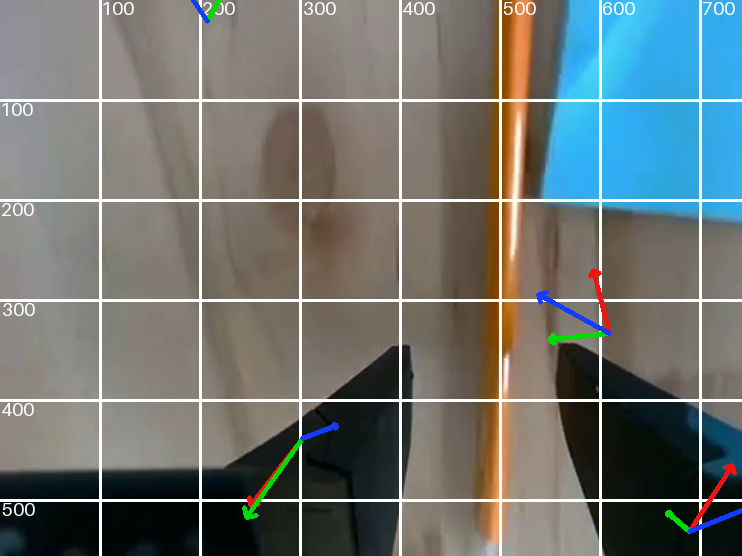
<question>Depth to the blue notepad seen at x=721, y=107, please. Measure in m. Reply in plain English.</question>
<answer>The blue notepad seen at x=721, y=107 sits about 0.105 meters away.</answer>
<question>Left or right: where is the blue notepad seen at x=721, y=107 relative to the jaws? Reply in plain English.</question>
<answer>That's right.</answer>
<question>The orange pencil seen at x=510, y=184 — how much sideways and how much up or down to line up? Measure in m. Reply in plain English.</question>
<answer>Approximately 0.004 meters right and 0.037 meters up.</answer>
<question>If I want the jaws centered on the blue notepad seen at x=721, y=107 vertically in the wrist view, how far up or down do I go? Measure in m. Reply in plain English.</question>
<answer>0.053 meters up in the wrist view.</answer>
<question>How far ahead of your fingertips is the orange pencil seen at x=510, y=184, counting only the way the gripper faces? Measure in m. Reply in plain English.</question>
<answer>Around 0.011 meters to go.</answer>
